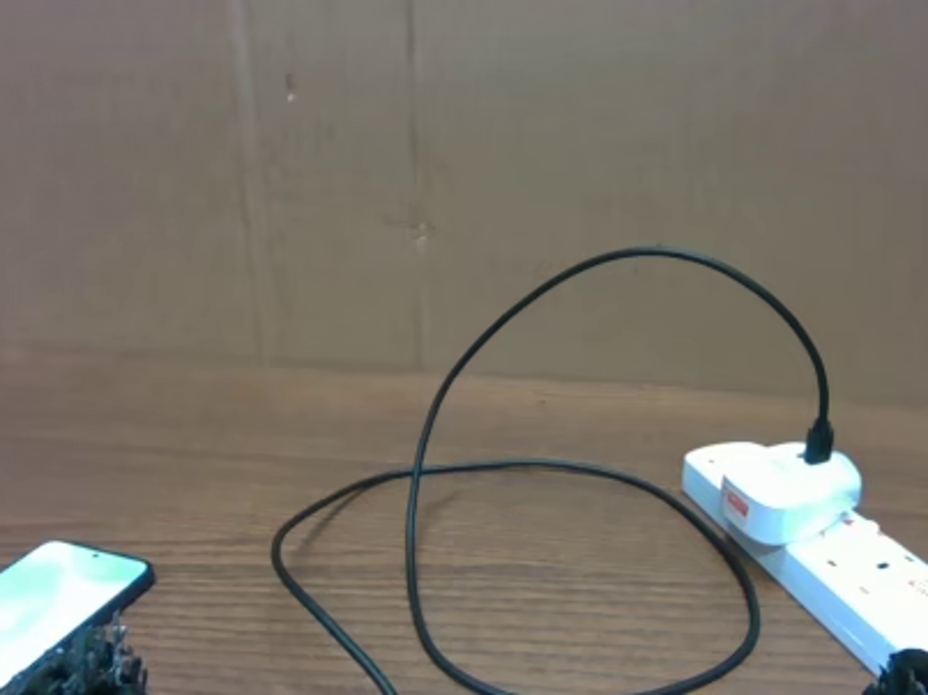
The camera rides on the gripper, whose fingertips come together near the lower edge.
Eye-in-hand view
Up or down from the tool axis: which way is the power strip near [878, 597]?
It's down in the gripper's frame.
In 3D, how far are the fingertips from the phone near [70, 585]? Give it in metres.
Estimated at 0.367 m.
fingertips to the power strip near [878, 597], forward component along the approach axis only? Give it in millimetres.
Something like 210 mm.
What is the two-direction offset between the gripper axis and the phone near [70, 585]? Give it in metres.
Go 0.231 m left and 0.166 m down.
